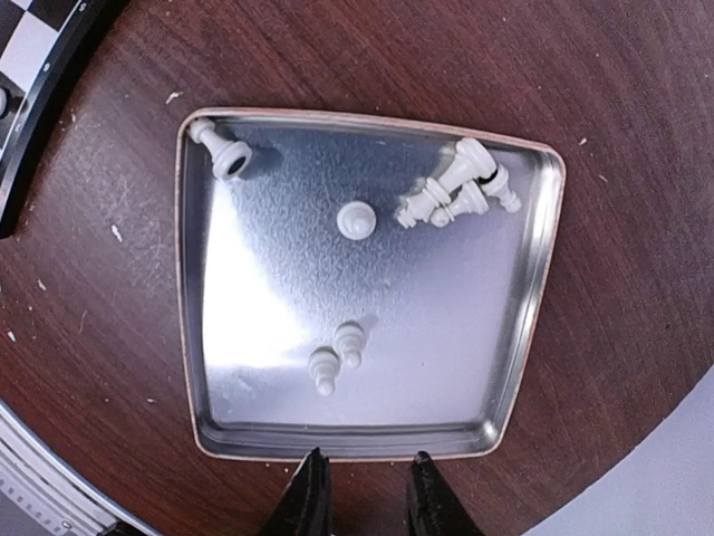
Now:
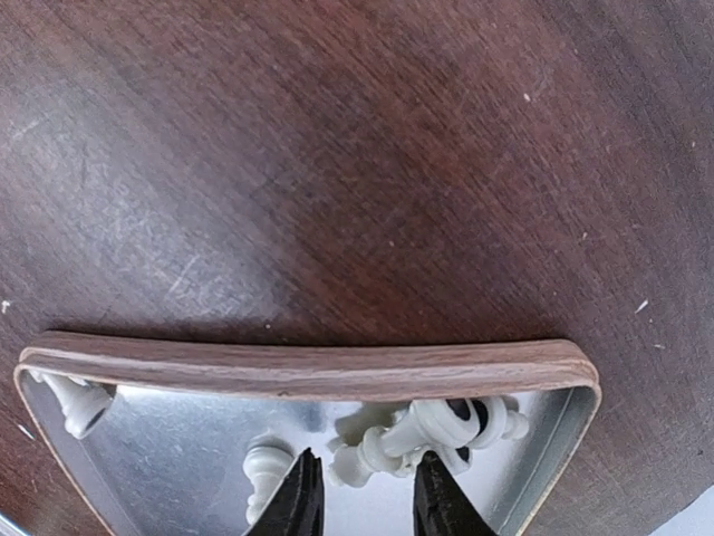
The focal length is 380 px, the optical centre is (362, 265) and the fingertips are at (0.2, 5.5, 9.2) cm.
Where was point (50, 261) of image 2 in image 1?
[237, 62]
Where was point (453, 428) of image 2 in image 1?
[488, 159]
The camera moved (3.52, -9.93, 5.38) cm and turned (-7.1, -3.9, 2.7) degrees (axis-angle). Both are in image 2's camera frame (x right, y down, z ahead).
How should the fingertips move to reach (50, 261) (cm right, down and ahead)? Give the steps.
Same point in image 1: (237, 62)
Lens distortion: too large to triangulate
Depth by eye ≈ 7.7 cm
Right of the camera ≈ -8.3 cm
Down from the camera ≈ -0.1 cm
Offset = (right, down, depth) − fingertips = (-8.3, -0.1, 7.7) − (0.2, 5.5, 9.2) = (-8.5, -5.6, -1.5) cm
Is that point where the fingertips would close? no
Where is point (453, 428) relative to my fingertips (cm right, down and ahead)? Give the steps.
Same point in image 1: (488, 159)
Lens distortion: large, but it mostly cancels out here
With the camera's turn undone = (488, 159) rotated by (7.1, 3.9, -2.7) degrees = (517, 96)
Disparity in y = 96 − 428 = -332 px
Pixels from centre = 96 − 265 = -169 px
Depth = (focal length × move down − pixels from centre × move ahead) / disparity = (380 × (-9.93) − (-169) × 5.38) / (-332) = (-3773.4 − (-909.22)) / (-332) = -2864.18 / (-332) = 8.6 cm
Right of the camera ≈ 2.2 cm
Down from the camera ≈ 4.0 cm
Offset = (right, down, depth) − fingertips = (2.2, 4.0, 8.6) − (0.2, 5.5, 9.2) = (2.0, -1.5, -0.6) cm
Is that point where the fingertips would close? maybe
